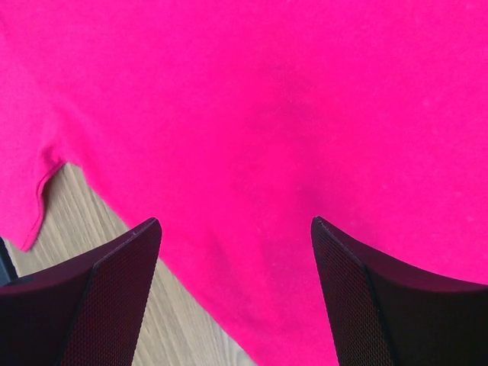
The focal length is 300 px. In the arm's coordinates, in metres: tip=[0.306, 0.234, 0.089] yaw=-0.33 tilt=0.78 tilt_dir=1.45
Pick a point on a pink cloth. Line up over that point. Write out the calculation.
Pink cloth: pixel (232, 121)
Going straight down, the gripper lands at: (256, 200)
Offset right in the picture: about -0.015 m
Offset up in the picture: about 0.057 m
Picture right, in the arm's axes = (cos(yaw), sin(yaw)) = (cos(-0.33), sin(-0.33)) = (0.946, -0.324)
Picture up, in the arm's axes = (-sin(yaw), cos(yaw)) = (0.324, 0.946)
Move = offset right * picture right + offset up * picture up = -0.015 * (0.946, -0.324) + 0.057 * (0.324, 0.946) = (0.004, 0.059) m
New position = tip + move = (0.306, 0.234) + (0.004, 0.059) = (0.310, 0.293) m
Distance to move = sqrt(0.004^2 + 0.059^2) = 0.059 m
Lined up before moving (within 0.02 m)? 0.059 >= 0.02, so no
